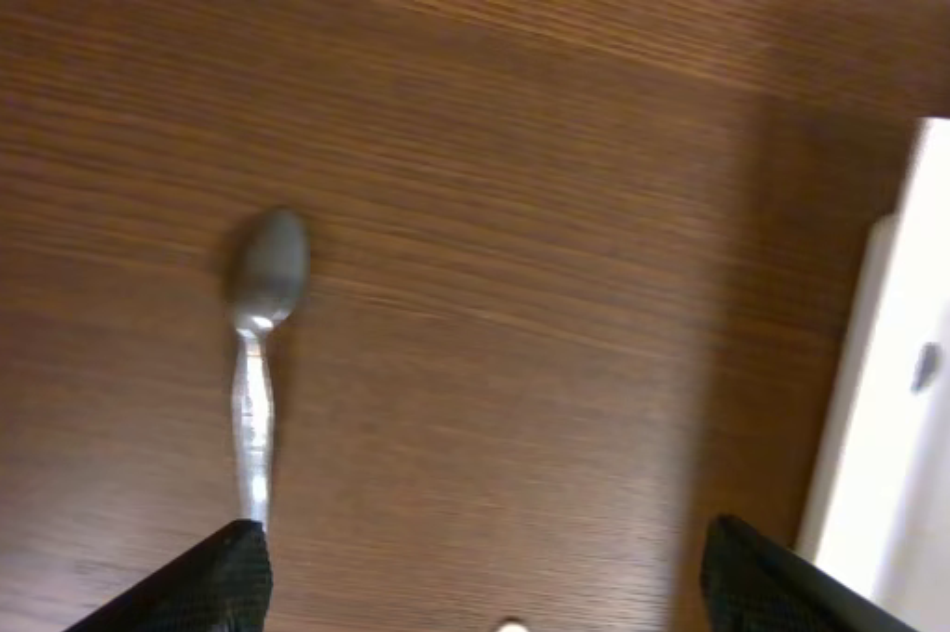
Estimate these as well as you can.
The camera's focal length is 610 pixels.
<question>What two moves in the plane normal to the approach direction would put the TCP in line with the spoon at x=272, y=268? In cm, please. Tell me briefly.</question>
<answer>About 7.6 centimeters to the left and 0.1 centimeters up.</answer>
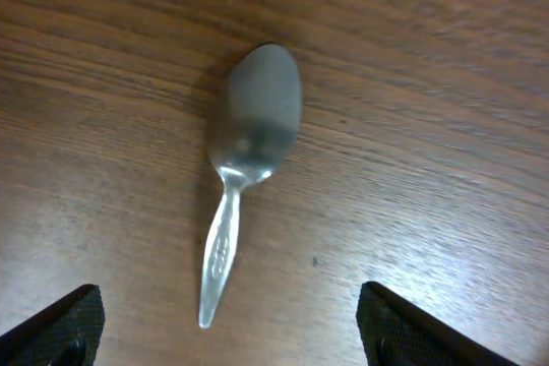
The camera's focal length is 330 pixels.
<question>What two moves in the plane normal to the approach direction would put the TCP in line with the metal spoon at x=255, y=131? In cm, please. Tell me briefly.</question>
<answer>About 0.8 centimeters to the right and 4.2 centimeters up.</answer>
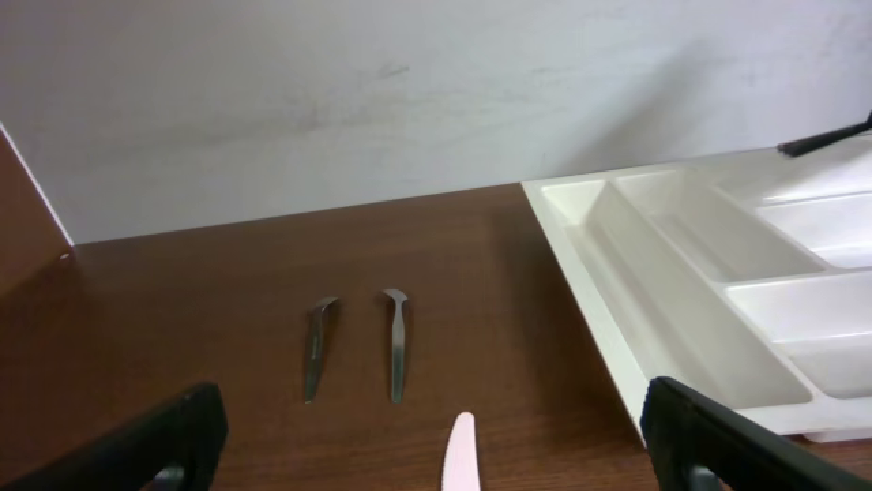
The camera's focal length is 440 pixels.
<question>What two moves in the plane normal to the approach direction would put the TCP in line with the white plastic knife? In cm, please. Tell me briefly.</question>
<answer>About 1.5 centimeters to the right and 16.2 centimeters down.</answer>
